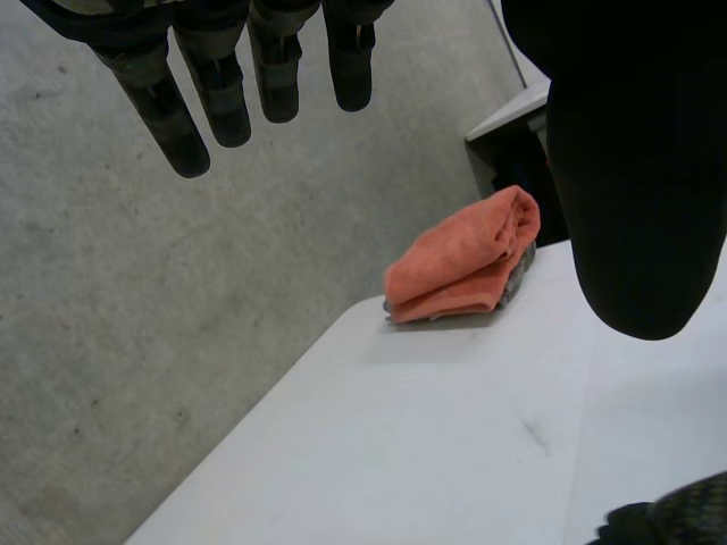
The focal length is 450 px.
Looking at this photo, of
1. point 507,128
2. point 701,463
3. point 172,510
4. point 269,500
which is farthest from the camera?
point 507,128

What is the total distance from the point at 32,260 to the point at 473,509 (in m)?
0.60

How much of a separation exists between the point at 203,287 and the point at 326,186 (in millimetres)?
413

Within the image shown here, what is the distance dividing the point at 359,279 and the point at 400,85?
73.4cm

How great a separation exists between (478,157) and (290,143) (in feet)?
3.35

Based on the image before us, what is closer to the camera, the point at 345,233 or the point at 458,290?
the point at 458,290

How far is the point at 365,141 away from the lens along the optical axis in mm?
1204

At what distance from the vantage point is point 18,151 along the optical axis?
0.59 meters

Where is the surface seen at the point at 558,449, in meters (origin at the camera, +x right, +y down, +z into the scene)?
(0.154, 0.137, 0.352)

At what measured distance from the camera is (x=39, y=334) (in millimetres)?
558

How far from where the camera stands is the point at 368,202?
3.765ft

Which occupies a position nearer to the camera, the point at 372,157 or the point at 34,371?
the point at 34,371

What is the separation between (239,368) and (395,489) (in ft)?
1.42

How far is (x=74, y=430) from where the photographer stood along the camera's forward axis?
562 millimetres

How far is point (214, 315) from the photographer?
0.75 meters

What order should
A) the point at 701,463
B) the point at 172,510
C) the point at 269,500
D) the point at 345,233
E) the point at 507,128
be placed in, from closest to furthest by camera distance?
the point at 701,463, the point at 269,500, the point at 172,510, the point at 345,233, the point at 507,128

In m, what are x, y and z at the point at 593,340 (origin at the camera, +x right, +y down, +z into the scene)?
(0.233, 0.065, 0.451)

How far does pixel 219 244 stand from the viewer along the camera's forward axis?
2.587ft

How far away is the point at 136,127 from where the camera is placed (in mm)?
724

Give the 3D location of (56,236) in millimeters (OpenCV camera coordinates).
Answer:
(-417, -54, 598)

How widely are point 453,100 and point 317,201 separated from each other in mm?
989

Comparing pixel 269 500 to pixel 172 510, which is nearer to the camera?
pixel 269 500

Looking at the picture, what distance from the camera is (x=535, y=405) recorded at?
0.41 m
